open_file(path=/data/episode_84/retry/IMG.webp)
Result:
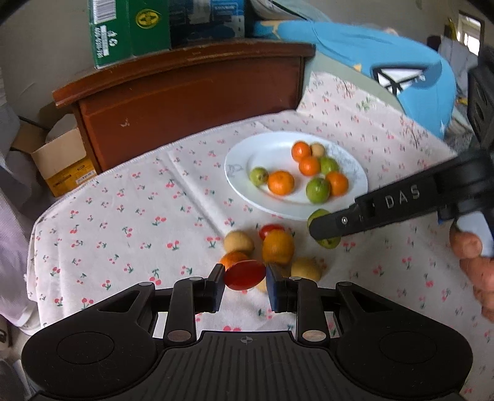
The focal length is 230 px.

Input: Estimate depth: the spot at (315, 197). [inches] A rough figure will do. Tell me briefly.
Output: Approximately 10 inches.
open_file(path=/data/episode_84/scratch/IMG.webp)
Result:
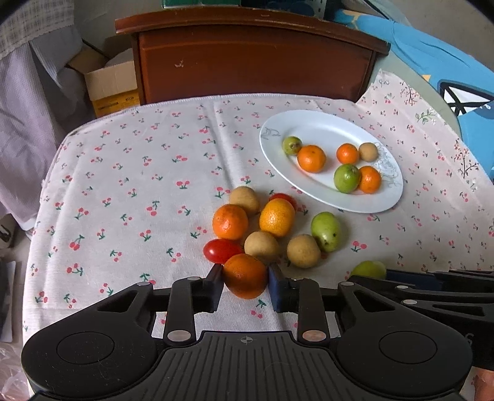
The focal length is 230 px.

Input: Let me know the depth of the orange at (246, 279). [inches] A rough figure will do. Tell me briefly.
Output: 5 inches, roughly.
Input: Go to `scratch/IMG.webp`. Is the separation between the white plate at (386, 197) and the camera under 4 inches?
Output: no
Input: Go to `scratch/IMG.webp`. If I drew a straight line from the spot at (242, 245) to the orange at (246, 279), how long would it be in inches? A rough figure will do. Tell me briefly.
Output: About 2 inches.
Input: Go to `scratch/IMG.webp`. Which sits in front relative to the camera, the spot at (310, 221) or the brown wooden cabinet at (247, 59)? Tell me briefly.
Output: The spot at (310, 221) sits closer.
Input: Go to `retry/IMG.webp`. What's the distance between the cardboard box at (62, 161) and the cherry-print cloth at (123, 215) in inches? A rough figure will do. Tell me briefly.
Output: Around 10 inches.
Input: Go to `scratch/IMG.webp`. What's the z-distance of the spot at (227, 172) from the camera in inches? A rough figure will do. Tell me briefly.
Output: 10 inches from the camera.
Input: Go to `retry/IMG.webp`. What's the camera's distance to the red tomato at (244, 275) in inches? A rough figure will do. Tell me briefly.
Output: 6 inches or so.
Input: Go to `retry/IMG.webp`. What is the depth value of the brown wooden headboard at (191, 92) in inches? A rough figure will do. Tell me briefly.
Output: It's about 13 inches away.
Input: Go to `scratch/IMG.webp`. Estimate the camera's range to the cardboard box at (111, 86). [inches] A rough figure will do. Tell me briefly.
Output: 15 inches from the camera.
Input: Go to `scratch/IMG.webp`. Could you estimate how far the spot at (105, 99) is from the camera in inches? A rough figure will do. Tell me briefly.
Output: 16 inches from the camera.
